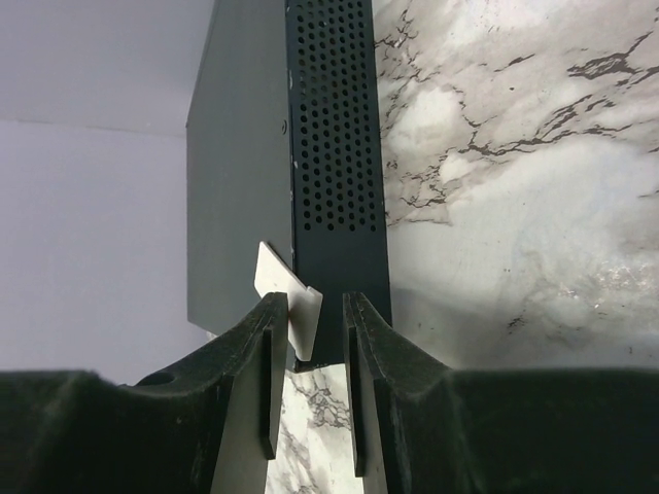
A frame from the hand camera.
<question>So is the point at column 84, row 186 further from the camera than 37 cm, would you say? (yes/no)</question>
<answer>Yes.</answer>
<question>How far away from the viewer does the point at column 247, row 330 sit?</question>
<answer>About 10.2 cm.</answer>
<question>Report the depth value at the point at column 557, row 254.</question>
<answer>About 10.4 cm.</answer>
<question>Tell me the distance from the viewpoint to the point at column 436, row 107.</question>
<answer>About 14.8 cm.</answer>
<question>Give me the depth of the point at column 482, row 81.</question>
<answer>About 12.7 cm.</answer>
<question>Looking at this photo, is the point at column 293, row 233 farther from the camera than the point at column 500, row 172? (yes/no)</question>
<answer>Yes.</answer>
